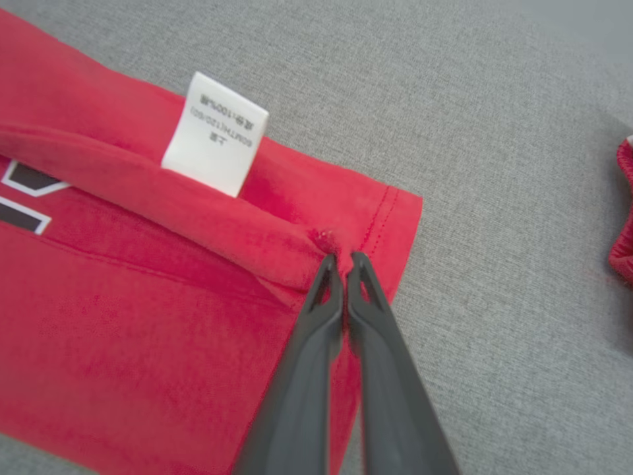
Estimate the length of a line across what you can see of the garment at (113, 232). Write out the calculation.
True span ≈ 15.2 cm
Endpoints: (20, 439), (177, 94)
Apparent span = √((177 − 20)² + (439 − 94)²) = 379 px
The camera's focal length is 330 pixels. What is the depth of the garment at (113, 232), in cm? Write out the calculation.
Depth = focal length × true span / apparent span = 330 × 15.2 / 379 = 13.2 cm
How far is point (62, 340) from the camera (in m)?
0.122
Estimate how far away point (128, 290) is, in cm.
13.1
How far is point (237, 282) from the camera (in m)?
0.136
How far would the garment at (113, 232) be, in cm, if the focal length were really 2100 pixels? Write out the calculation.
Depth = focal length × true span / apparent span = 2100 × 15.2 / 379 = 84.2 cm
